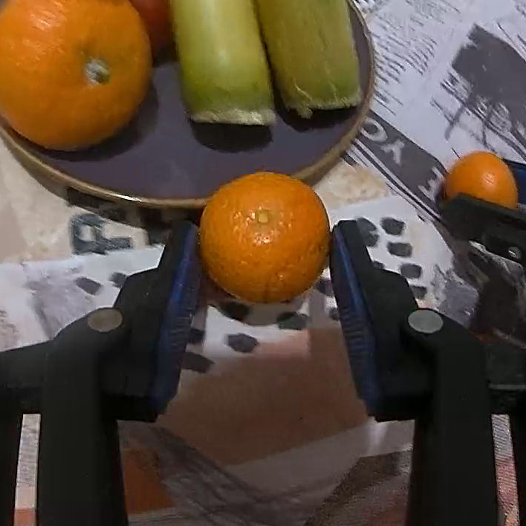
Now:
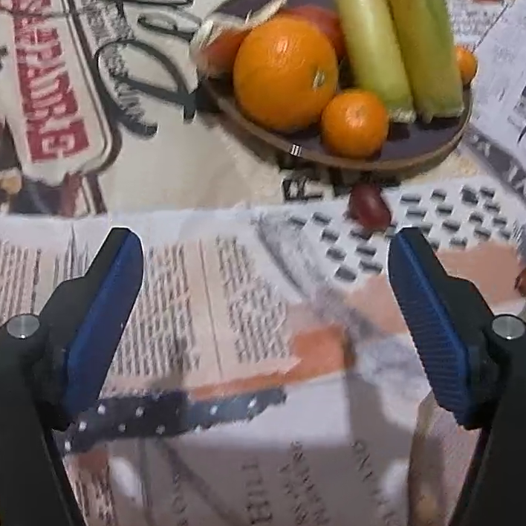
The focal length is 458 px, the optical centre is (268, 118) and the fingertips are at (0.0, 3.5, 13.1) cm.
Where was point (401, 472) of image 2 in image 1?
out of view
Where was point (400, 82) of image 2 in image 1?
[251, 55]
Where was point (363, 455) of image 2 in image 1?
out of view
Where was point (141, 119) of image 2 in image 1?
out of view
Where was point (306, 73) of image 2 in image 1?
[69, 61]
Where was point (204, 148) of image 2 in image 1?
out of view
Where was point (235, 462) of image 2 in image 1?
out of view
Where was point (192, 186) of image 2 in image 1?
out of view
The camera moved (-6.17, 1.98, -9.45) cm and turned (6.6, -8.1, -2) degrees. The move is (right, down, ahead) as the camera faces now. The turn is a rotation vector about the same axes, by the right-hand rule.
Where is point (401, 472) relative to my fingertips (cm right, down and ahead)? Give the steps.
Same point in image 1: out of view, so can't triangulate
Estimated depth ~ 14.6 cm
Right of the camera ~ 5.7 cm
Down from the camera ~ 15.2 cm
From the fingertips = (right, down, depth) - fingertips = (5.7, 15.2, 14.6) - (0.0, 3.5, 13.1) = (5.7, 11.7, 1.5) cm
Would the fingertips close on that exact spot? no
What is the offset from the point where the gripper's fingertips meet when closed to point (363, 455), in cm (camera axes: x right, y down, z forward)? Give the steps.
Same point in image 1: out of view, so can't triangulate
Estimated depth ~ 15.3 cm
Right of the camera ~ 4.1 cm
Down from the camera ~ 14.4 cm
From the fingertips = (right, down, depth) - fingertips = (4.1, 14.4, 15.3) - (0.0, 3.5, 13.1) = (4.1, 10.9, 2.2) cm
Would the fingertips close on that exact spot? no
